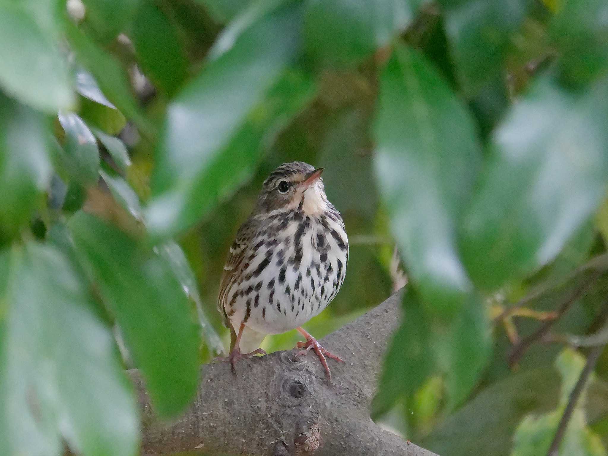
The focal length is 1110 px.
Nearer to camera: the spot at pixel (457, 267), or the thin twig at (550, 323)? The spot at pixel (457, 267).
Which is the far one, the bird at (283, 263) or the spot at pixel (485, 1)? The bird at (283, 263).
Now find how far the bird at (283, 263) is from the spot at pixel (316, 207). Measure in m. Approx. 0.032 meters.
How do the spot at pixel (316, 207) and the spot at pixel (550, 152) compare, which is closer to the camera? The spot at pixel (550, 152).
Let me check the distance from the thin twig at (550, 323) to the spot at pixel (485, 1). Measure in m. Approx. 0.281 meters.
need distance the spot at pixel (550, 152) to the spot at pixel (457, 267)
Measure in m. Approx. 0.036 meters.
